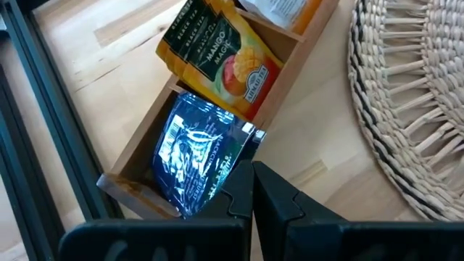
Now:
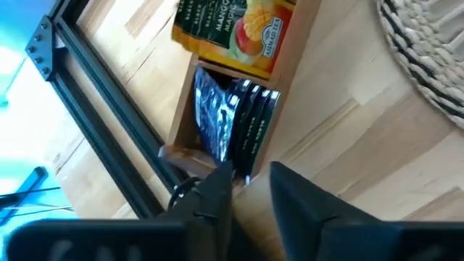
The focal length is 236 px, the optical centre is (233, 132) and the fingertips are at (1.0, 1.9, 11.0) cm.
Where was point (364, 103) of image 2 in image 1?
[330, 167]
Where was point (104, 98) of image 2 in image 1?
[38, 102]
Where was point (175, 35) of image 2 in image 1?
[160, 50]
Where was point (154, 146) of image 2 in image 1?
[89, 172]
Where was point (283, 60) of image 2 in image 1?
[269, 108]
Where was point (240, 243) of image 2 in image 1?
out of view
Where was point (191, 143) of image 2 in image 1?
[140, 178]
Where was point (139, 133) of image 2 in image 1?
[74, 154]
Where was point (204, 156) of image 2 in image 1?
[155, 196]
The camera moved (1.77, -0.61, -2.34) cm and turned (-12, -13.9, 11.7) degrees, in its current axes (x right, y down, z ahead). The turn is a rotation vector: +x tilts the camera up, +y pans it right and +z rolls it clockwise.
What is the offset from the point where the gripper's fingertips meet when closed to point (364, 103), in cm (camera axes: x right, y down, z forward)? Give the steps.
In image 1: (330, 167)
Lens distortion: small
Without the rotation = (330, 167) rotated by (12, 13.9, -11.7) degrees = (407, 89)
Shift in x = 407 - 364 = 43 px
Pixels from centre = 407 - 233 = 174 px
Depth = (focal length * move right - pixels from centre * move ahead) / shift = (236 * 1.77 - 174 * (-2.34)) / 43 = (417.72 - (-407.16)) / 43 = 824.88 / 43 = 19.2 cm
Right of the camera = (x - centre x) * depth / focal length = (364 - 233) * 19.2 / 236 = 10.7 cm
Down from the camera = (y - centre y) * depth / focal length = (103 - 132) * 19.2 / 236 = -2.4 cm
Offset = (right, down, depth) - fingertips = (10.7, -2.4, 19.2) - (1.0, 1.9, 11.0) = (9.7, -4.3, 8.2) cm
Between the fingers? no
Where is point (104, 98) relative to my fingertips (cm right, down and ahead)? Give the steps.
In image 1: (38, 102)
Lens distortion: small
Without the rotation = (38, 102) rotated by (12, 13.9, -11.7) degrees = (109, 89)
Shift in y = 89 - 98 = -9 px, too small to triangulate
Depth: about 27.2 cm
Right of the camera: about -15.1 cm
Down from the camera: about -3.9 cm
Offset = (right, down, depth) - fingertips = (-15.1, -3.9, 27.2) - (1.0, 1.9, 11.0) = (-16.1, -5.8, 16.2) cm
Between the fingers? no
